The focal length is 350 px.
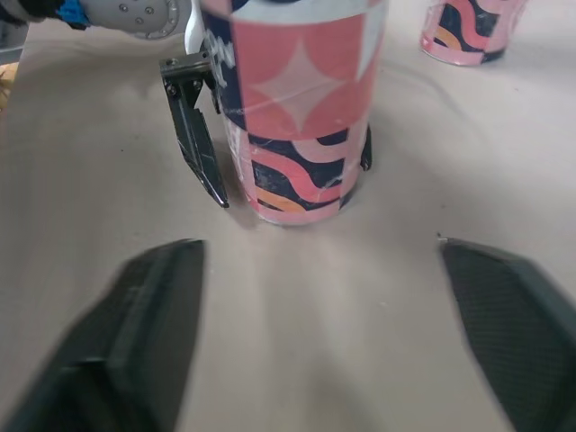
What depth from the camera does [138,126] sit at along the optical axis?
0.720 ft

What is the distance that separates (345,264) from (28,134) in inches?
8.07

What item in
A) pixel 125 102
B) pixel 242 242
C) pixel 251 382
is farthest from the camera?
pixel 125 102

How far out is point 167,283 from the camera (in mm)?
69

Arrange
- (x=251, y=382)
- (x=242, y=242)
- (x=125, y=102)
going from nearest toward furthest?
(x=251, y=382)
(x=242, y=242)
(x=125, y=102)

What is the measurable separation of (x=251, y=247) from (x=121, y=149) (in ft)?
0.346

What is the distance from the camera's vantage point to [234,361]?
12.8 centimetres

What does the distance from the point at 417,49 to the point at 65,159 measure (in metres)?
0.275

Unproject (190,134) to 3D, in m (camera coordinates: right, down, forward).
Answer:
(-0.050, -0.042, 0.177)

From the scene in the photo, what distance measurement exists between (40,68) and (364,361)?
0.302 m

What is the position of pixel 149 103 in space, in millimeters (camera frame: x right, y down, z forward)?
(-93, -76, 234)

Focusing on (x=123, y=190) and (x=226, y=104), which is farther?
(x=123, y=190)

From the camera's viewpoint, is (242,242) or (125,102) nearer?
(242,242)

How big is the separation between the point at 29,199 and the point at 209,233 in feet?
0.322

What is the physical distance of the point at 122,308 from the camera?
0.061 meters

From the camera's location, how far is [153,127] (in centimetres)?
21.9

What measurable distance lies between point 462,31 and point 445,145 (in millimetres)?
107

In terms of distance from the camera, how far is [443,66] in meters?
0.274

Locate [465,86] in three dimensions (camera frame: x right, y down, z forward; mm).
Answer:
(130, -95, 254)

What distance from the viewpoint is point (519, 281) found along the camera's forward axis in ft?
0.225

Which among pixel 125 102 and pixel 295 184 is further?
pixel 125 102

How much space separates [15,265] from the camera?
0.508 ft

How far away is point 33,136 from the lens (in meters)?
0.211
